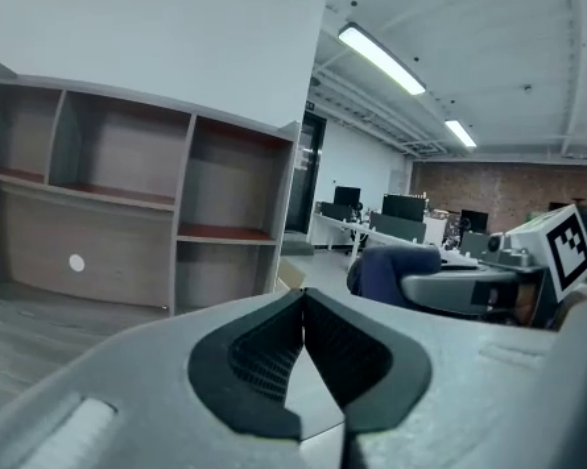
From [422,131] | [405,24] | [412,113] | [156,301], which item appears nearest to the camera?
[156,301]

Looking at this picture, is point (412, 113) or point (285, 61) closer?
point (285, 61)

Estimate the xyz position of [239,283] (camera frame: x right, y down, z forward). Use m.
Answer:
(-0.180, 0.169, 0.671)

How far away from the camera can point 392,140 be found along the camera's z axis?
4001mm

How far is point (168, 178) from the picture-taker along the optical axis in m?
0.48

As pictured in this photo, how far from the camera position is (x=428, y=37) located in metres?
1.12

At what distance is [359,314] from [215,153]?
1.865 ft

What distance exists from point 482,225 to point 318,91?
436.5 centimetres

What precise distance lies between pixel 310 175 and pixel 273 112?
3.37m

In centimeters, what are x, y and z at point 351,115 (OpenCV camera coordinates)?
(117.3, -238.8, 343.2)

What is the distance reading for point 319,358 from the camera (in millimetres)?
103

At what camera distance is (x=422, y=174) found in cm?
487.9

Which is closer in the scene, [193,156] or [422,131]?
[193,156]

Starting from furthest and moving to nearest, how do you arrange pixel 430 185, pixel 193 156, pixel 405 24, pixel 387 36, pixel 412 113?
pixel 430 185 → pixel 412 113 → pixel 387 36 → pixel 405 24 → pixel 193 156

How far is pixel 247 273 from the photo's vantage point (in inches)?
26.57

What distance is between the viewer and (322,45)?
5.304ft

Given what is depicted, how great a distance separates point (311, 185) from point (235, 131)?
11.480 feet

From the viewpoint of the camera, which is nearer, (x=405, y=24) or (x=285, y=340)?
(x=285, y=340)

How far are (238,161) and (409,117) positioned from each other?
12.818 ft

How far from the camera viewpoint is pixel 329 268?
3.30 meters

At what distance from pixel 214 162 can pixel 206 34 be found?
16.08 inches

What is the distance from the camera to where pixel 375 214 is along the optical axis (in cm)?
271.7

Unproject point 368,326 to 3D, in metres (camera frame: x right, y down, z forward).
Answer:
(0.030, 0.039, 0.078)
